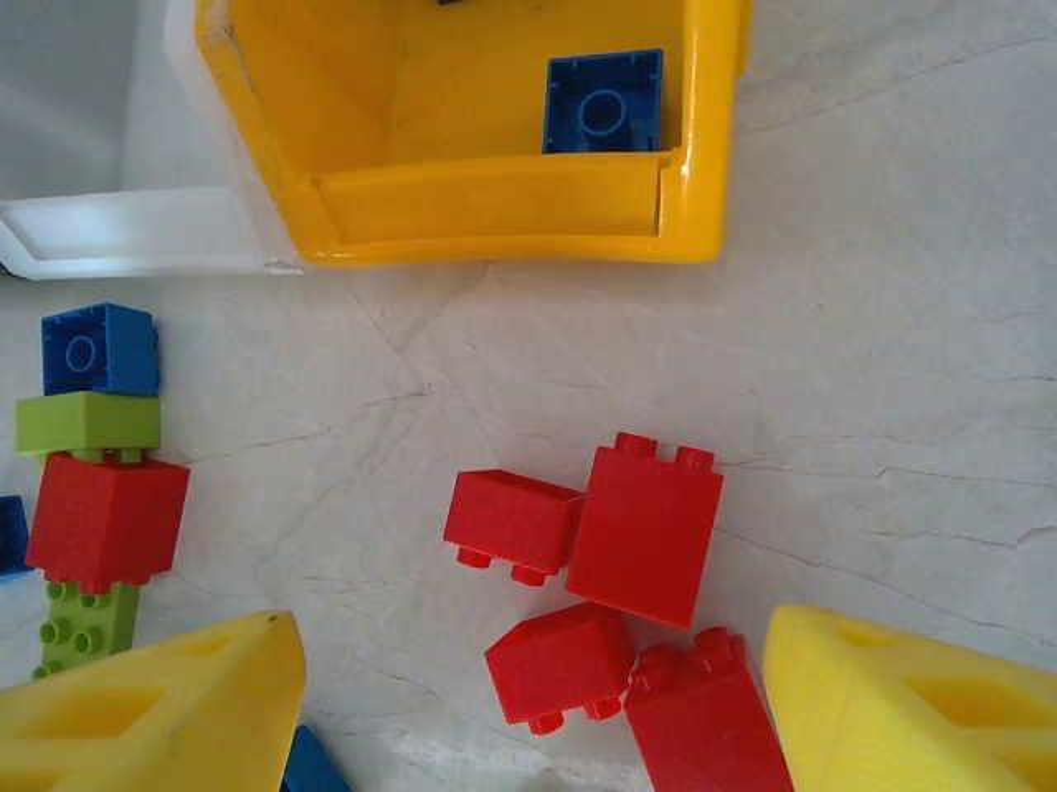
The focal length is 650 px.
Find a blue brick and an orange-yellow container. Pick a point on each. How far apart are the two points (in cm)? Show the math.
Blue brick: at (101, 347), depth ≈ 22.9 cm
Orange-yellow container: at (387, 114), depth ≈ 21.5 cm
Offset across the image ≈ 13.0 cm
Depth offset = 22.9 − 21.5 = 1.4 cm
Total distance = √(offset across the image² + depth offset²) = √(13.0² + 1.4²) = 13.1 cm
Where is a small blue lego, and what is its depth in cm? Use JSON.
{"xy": [309, 759], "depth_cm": 20.2}
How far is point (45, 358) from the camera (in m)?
0.232
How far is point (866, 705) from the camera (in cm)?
6.7
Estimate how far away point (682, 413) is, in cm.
18.9
